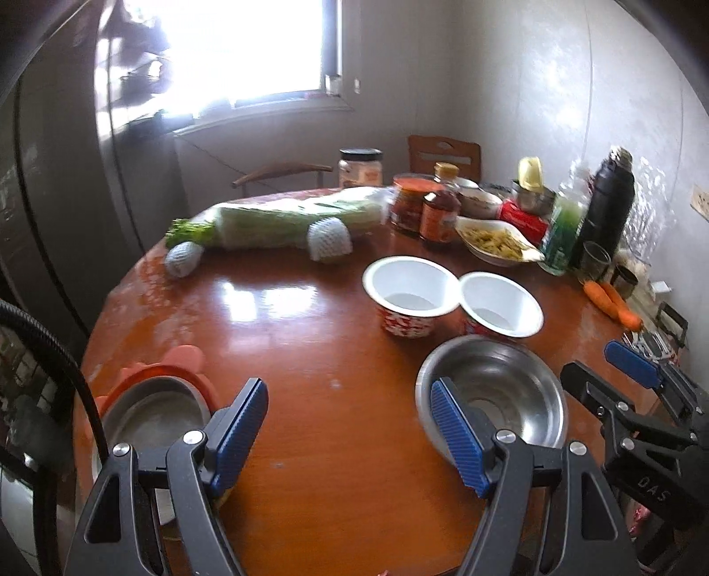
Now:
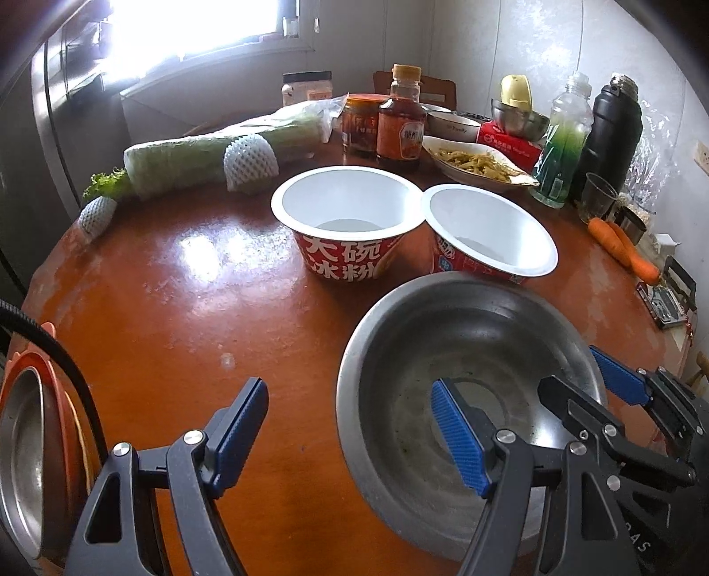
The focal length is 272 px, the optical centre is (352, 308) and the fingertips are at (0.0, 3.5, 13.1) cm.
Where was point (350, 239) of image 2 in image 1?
[417, 314]
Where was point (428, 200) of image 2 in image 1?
[461, 286]
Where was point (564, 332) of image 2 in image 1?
[546, 374]
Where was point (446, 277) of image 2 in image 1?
[470, 337]
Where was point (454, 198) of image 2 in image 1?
[479, 283]
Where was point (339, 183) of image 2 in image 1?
[404, 270]
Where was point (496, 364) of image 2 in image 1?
[501, 391]
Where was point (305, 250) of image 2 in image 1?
[385, 317]
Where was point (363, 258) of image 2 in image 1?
[422, 325]
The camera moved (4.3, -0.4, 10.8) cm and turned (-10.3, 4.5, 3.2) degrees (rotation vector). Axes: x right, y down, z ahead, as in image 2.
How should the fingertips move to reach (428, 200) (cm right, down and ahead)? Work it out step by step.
Match in image 1: (461, 286)
Lens distortion: too large to triangulate
Depth ≈ 17.3 cm
Right of the camera ≈ 5.3 cm
Down from the camera ≈ -7.6 cm
From the fingertips = (right, down, depth) − fingertips = (5.3, -7.6, 17.3) − (0.0, 3.5, 13.1) = (5.3, -11.1, 4.2) cm
Between the fingers? no
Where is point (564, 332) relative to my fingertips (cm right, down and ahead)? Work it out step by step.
Match in image 1: (546, 374)
Lens distortion: too large to triangulate
Depth ≈ 12.3 cm
Right of the camera ≈ 12.4 cm
Down from the camera ≈ 1.4 cm
From the fingertips = (right, down, depth) − fingertips = (12.4, 1.4, 12.3) − (0.0, 3.5, 13.1) = (12.4, -2.1, -0.8) cm
Between the fingers? no
